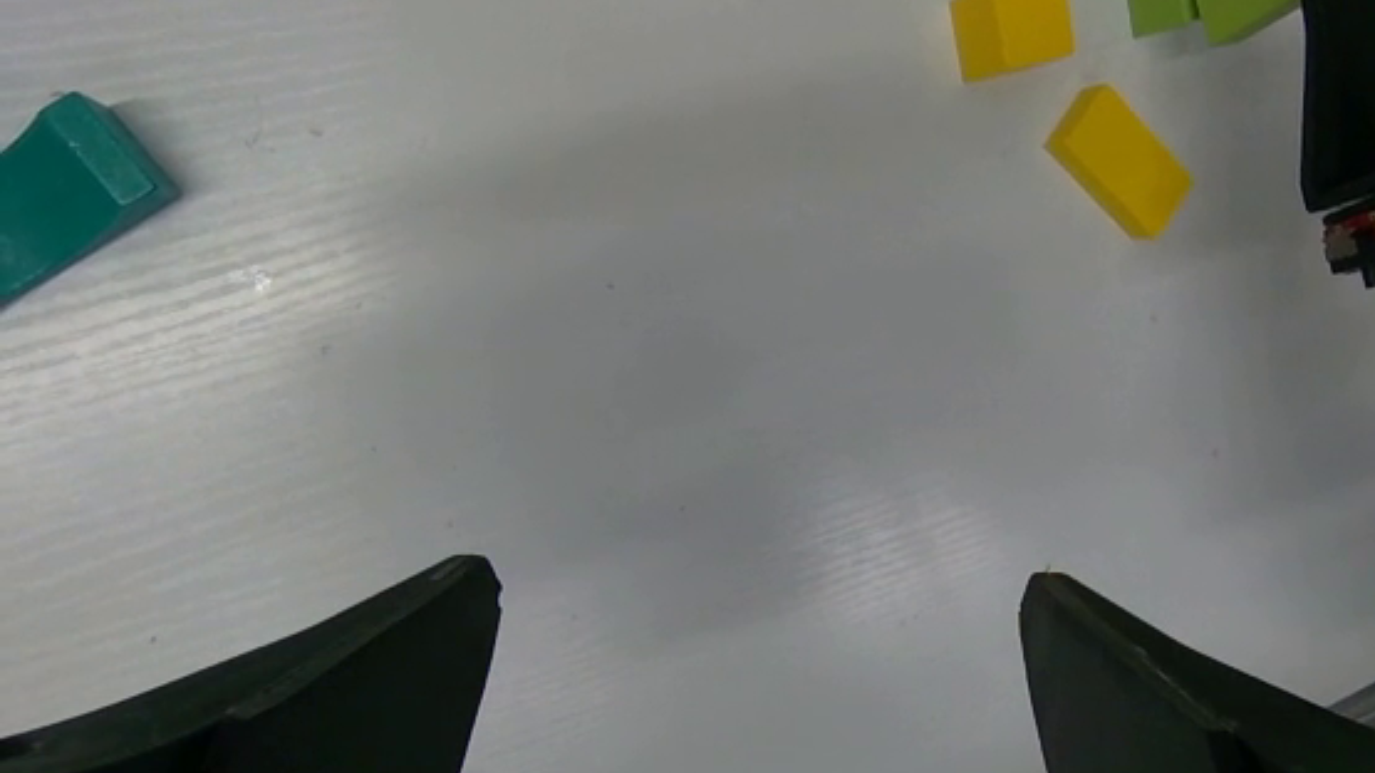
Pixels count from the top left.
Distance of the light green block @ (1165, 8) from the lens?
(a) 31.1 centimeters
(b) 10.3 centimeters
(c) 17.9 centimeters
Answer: (a)
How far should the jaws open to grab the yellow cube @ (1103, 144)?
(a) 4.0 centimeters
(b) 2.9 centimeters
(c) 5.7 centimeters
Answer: (b)
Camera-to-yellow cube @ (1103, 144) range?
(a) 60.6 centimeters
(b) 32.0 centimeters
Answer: (b)
